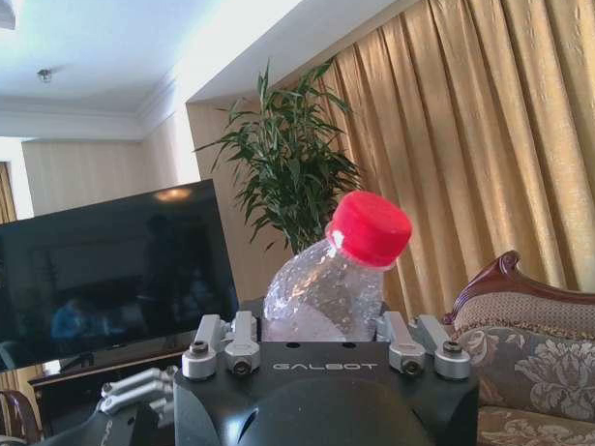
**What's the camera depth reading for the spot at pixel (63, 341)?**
2.26 m

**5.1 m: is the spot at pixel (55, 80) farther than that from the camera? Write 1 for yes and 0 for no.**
0

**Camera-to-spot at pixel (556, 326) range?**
1.33 m

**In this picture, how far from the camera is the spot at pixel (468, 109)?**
2.11 m

